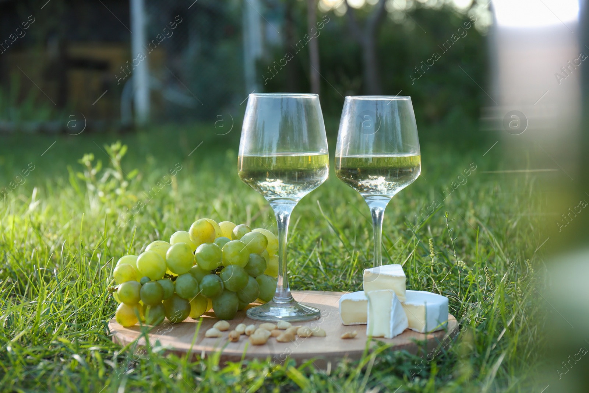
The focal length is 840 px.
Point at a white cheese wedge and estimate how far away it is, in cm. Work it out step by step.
Position in the image: (385, 315)
Endpoints: (380, 290), (390, 337)
Apparent span = √((390 − 380)² + (337 − 290)²) = 48 px
Real span ≈ 4.4 cm
Depth = focal length × real span / apparent span = 840 × 4.4 / 48 = 77.0 cm
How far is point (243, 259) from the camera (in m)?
0.822
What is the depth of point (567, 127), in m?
0.470
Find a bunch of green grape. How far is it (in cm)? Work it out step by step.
Position in the image: (197, 274)
Endpoints: (113, 296), (276, 253)
Apparent span = √((276 − 113)² + (296 − 253)²) = 169 px
Real span ≈ 16.1 cm
Depth = focal length × real span / apparent span = 840 × 16.1 / 169 = 80.0 cm
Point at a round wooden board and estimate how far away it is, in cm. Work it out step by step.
Position in the image: (273, 347)
Endpoints: (113, 337), (457, 333)
Apparent span = √((457 − 113)² + (337 − 333)²) = 344 px
Real span ≈ 30.5 cm
Depth = focal length × real span / apparent span = 840 × 30.5 / 344 = 74.5 cm
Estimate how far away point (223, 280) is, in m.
0.807
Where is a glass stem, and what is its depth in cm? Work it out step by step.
Position in the image: (282, 236)
Endpoints: (282, 302), (283, 200)
Apparent span = √((283 − 282)² + (302 − 200)²) = 102 px
Real span ≈ 10.0 cm
Depth = focal length × real span / apparent span = 840 × 10.0 / 102 = 82.4 cm
